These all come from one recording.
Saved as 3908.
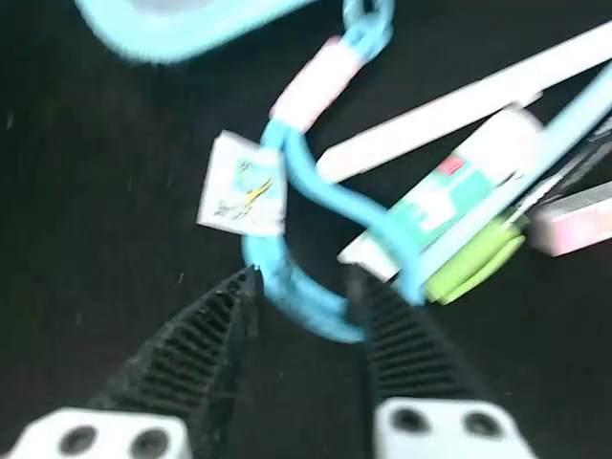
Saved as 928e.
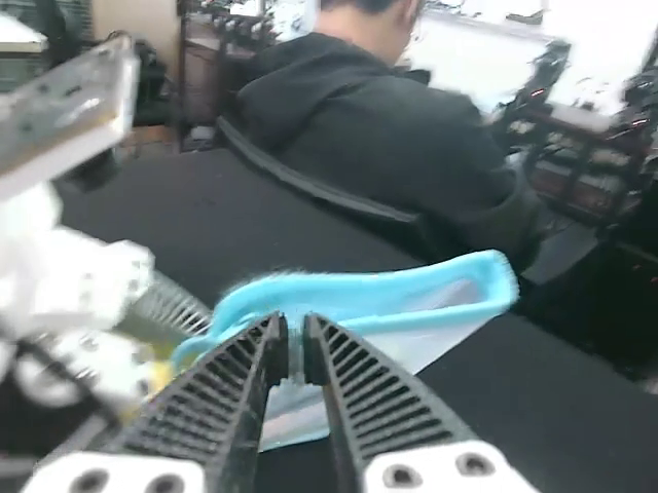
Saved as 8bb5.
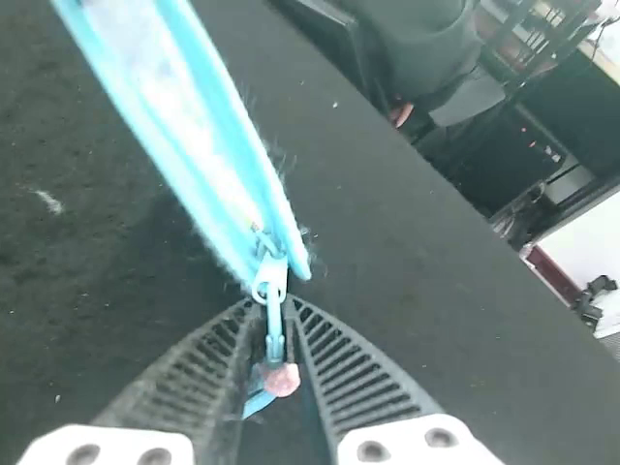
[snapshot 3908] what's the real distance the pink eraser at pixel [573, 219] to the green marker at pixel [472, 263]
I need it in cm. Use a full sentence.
The distance from the pink eraser at pixel [573, 219] to the green marker at pixel [472, 263] is 4.2cm.
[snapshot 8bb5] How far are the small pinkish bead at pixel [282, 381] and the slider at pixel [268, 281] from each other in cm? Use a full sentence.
Measured in 3D, the distance from the small pinkish bead at pixel [282, 381] to the slider at pixel [268, 281] is 3.1cm.
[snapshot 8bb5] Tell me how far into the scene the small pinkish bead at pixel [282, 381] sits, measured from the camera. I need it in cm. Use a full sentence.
The range from the camera to the small pinkish bead at pixel [282, 381] is 13.5cm.
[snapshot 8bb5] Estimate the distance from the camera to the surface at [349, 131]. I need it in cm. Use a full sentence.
The camera sees the surface at [349, 131] at a depth of 40.9cm.
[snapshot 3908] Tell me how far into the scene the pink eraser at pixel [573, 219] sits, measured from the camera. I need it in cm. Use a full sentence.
The depth of the pink eraser at pixel [573, 219] is 16.8cm.
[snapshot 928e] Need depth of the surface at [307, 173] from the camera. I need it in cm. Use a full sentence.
Seen from the camera, the surface at [307, 173] lies at a depth of 68.5cm.
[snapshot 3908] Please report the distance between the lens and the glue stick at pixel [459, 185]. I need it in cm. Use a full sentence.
The estimated depth of the glue stick at pixel [459, 185] from the camera is 16.0cm.
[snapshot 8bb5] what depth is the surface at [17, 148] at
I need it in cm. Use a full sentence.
Relative to the camera, the surface at [17, 148] sits at a depth of 27.4cm.
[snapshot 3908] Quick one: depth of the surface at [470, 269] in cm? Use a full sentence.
The surface at [470, 269] sits 16.9cm from the camera.
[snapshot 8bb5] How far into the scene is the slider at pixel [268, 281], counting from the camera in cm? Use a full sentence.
The camera's distance to the slider at pixel [268, 281] comes out to 13.8cm.
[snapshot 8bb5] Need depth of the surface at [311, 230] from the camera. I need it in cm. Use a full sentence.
The surface at [311, 230] has a depth from the camera of 33.5cm.
